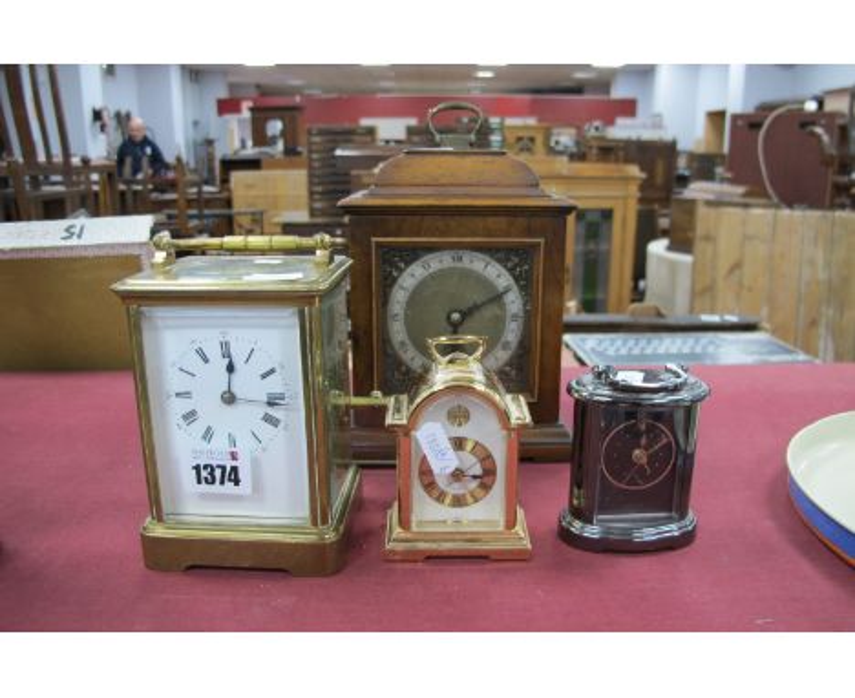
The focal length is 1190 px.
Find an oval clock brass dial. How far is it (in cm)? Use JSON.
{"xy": [638, 454], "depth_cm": 51.0}
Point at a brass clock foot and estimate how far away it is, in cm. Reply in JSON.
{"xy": [455, 541], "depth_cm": 51.0}
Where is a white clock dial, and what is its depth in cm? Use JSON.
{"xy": [227, 413], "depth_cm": 49.2}
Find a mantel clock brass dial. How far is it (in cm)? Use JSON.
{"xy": [457, 307], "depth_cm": 58.9}
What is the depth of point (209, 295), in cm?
47.6
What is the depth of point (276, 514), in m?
0.499
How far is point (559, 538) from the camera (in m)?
0.531
